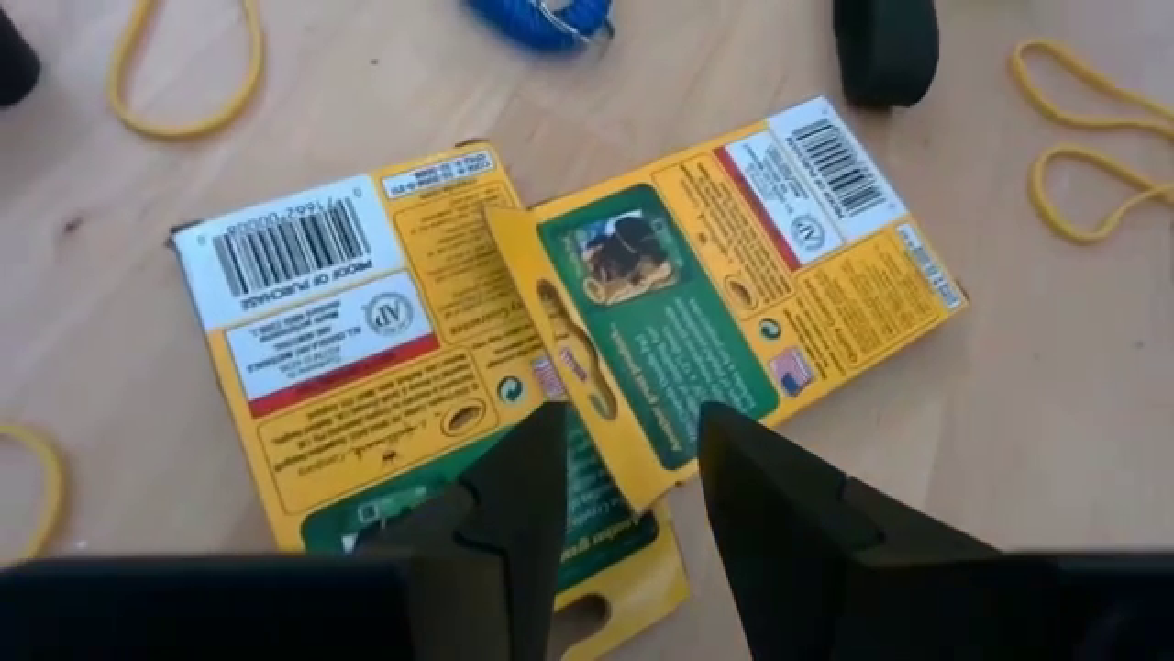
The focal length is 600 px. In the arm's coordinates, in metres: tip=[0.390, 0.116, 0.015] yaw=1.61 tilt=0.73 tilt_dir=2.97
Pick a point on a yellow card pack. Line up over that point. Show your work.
Yellow card pack: at (730, 276)
Spot straight below the gripper: (619, 444)
Error right in the picture ≈ 0.029 m
Error up in the picture ≈ 0.042 m
Picture right, in the arm's axes = (cos(yaw), sin(yaw)) = (cos(1.61), sin(1.61)) = (-0.039, 0.999)
Picture up, in the arm's axes = (-sin(yaw), cos(yaw)) = (-0.999, -0.039)
Move = error right × picture right + error up × picture up = 0.029 × (-0.039, 0.999) + 0.042 × (-0.999, -0.039) = (-0.043, 0.027) m
Goal = tip + move = (0.390, 0.116) + (-0.043, 0.027) = (0.347, 0.143) m
Distance to move = √((-0.043)² + 0.027²) = 0.051 m
Already lined up (within 0.02 m)? 0.051 ≥ 0.02, so no
